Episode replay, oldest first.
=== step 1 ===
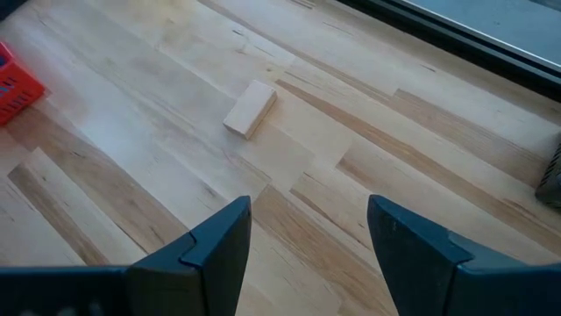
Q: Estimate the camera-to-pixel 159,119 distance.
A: 12.8 inches
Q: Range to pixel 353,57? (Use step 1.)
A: 12.9 inches
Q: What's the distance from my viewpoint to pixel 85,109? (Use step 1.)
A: 13.4 inches
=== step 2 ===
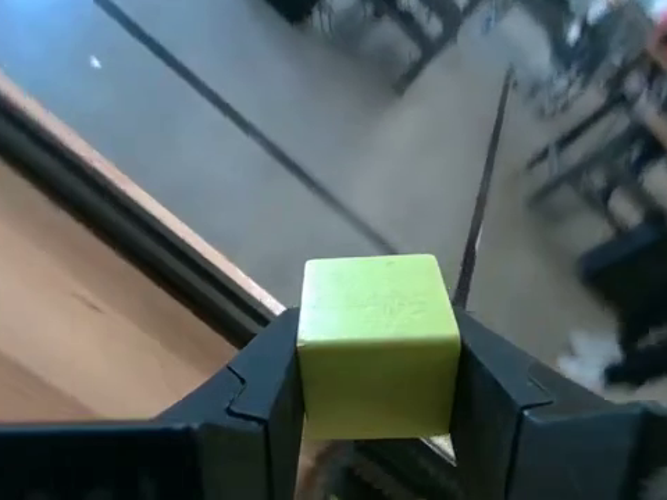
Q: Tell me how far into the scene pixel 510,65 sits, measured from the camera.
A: 138.8 inches
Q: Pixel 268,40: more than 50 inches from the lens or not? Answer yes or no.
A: yes
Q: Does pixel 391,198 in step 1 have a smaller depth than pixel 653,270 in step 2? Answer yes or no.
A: yes
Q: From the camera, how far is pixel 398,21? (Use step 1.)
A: 13.0 inches
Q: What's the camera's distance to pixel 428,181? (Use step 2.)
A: 98.5 inches
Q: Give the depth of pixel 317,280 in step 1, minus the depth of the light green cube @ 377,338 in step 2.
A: 6.5 inches
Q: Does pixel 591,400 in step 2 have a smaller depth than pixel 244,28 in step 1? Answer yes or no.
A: yes
